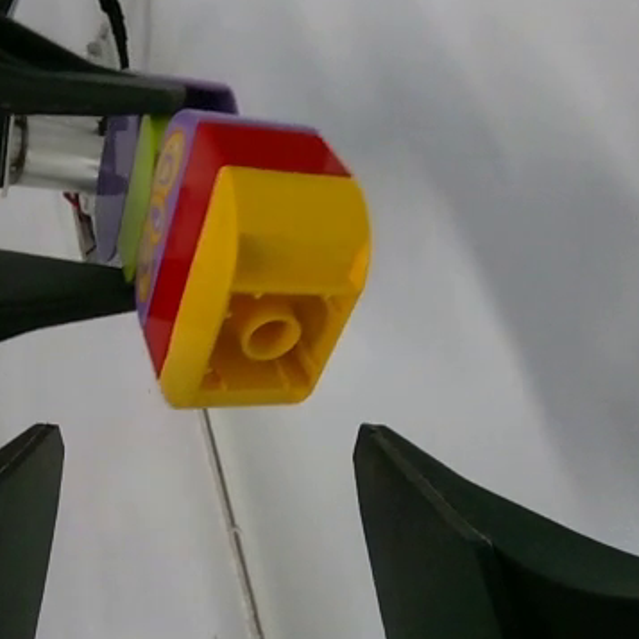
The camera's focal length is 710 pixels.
The gripper tips — how far from the lime green lego at [154, 126], in m?
Answer:
The gap is 0.087 metres.
How far in front of the end effector tip, along its axis, is the yellow block at [276, 278], in m?
Answer:
Around 0.019 metres forward.
In order to align with the yellow block at [276, 278], should the arm translate left or right?
Answer:
Right for the yellow block at [276, 278].
